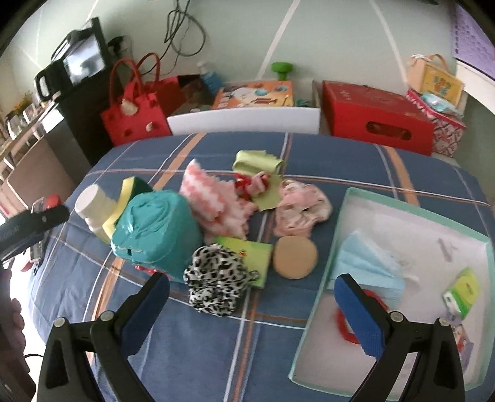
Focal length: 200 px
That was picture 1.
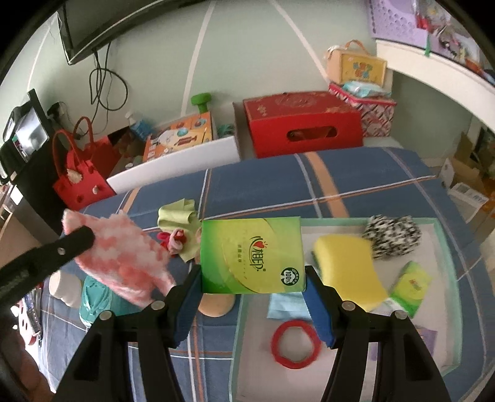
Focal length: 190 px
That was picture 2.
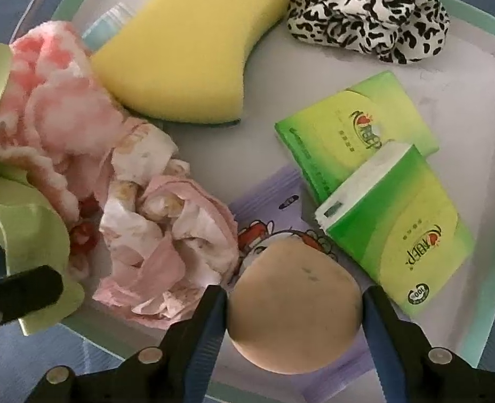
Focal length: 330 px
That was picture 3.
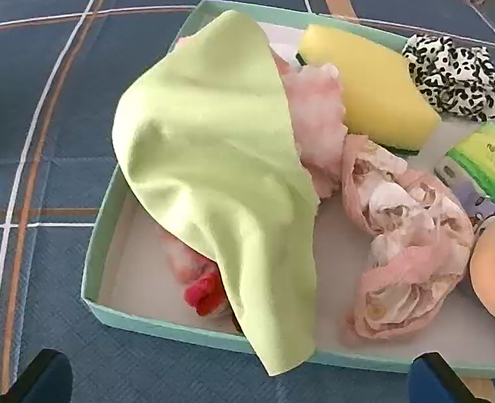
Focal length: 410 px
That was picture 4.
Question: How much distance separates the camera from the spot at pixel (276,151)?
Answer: 14.1 cm

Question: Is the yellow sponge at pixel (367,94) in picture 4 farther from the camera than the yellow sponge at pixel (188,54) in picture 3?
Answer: yep

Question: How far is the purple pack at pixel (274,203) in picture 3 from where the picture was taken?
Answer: 14.0 cm

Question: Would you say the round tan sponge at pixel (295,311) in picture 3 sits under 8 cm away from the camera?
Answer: nope

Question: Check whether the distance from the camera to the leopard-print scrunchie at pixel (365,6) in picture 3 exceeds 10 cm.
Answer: yep

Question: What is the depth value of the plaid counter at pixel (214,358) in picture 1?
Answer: 14.9 cm

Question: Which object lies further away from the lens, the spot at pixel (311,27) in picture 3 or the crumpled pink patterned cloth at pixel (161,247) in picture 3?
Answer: the spot at pixel (311,27) in picture 3

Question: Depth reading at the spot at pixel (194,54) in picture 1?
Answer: 58.7 cm

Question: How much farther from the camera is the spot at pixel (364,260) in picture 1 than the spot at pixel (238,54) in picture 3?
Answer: 3.8 cm

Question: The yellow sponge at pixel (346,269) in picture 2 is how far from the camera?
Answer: 17.7 cm

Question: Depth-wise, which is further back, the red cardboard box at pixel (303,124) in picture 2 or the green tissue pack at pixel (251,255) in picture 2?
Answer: the red cardboard box

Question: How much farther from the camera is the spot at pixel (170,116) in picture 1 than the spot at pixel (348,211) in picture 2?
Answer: 23.7 cm

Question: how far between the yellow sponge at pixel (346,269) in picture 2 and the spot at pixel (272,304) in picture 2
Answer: 8.8 cm

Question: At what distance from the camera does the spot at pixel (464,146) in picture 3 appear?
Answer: 14.8 cm

